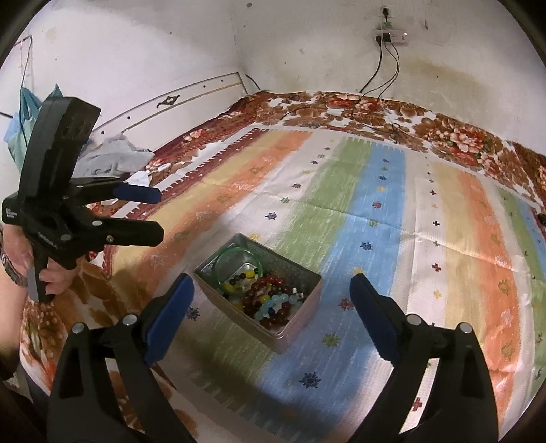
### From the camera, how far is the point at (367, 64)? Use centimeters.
77 centimeters.

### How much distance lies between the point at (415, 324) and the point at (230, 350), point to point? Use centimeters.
24 centimeters.

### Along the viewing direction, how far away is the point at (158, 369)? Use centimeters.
21 centimeters.

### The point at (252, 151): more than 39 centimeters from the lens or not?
Yes.

